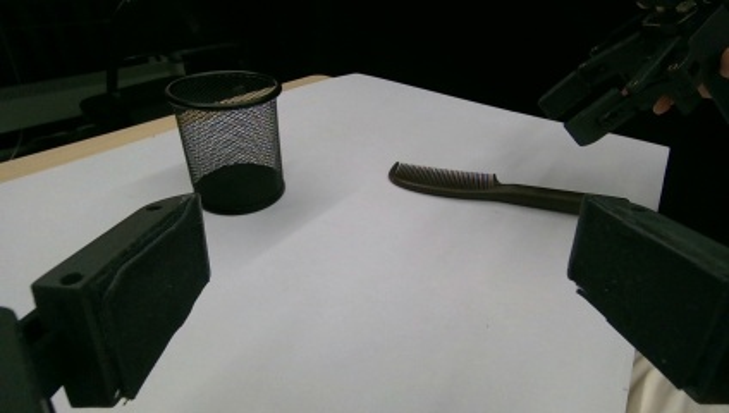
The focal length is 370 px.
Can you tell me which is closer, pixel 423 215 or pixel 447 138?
pixel 423 215

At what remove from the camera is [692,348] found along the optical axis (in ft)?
0.213

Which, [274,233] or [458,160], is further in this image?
[458,160]

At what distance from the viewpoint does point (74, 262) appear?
0.062m

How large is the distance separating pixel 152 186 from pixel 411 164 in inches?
10.34

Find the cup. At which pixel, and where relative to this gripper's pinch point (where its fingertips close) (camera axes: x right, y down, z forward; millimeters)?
[227,136], offset (-113, -55, 170)

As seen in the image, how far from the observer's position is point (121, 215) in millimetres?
313

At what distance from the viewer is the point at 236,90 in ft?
1.092

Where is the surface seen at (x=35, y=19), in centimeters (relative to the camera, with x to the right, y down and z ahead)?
(-123.7, -70.2, 139.6)

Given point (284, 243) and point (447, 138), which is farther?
point (447, 138)

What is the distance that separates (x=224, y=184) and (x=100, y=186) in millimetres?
141

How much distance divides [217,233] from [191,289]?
23.0cm

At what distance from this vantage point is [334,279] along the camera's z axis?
26.5 cm

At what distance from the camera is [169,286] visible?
3.01 inches

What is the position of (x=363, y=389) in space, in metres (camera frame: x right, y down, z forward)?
(0.000, 0.098, 0.199)

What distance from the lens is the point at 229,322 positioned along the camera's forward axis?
23.0 centimetres

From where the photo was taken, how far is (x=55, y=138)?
5.615 feet

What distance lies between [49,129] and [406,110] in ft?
6.205
